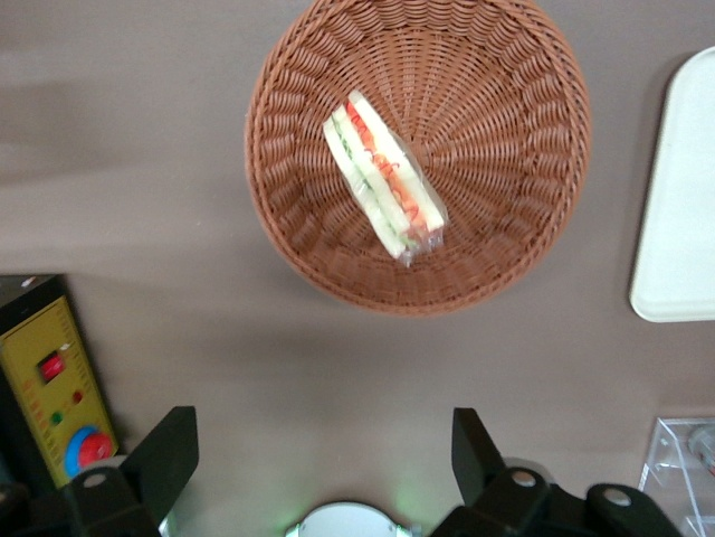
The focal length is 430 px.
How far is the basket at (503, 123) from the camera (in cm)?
36.4
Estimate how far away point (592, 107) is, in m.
0.396
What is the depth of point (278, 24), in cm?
38.2
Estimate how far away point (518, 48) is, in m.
0.346
